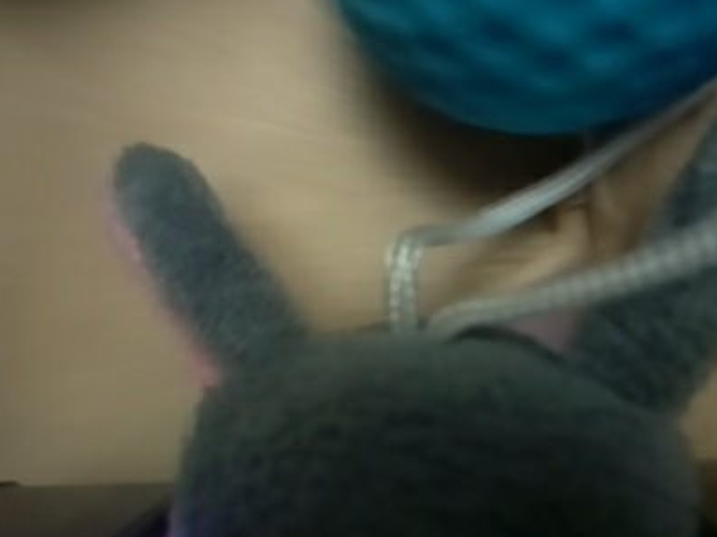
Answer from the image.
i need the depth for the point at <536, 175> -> Depth: 7.0 cm.
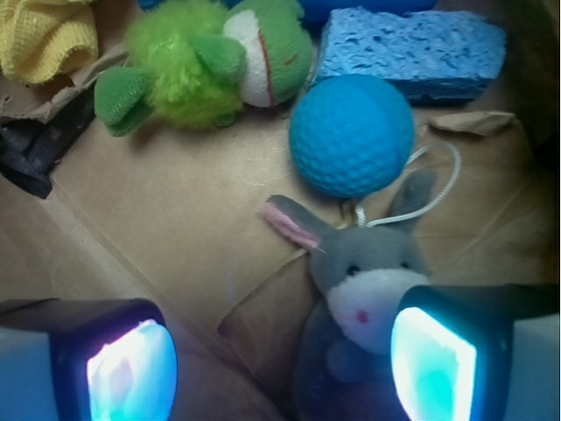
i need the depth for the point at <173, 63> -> Depth: 8.2 cm.
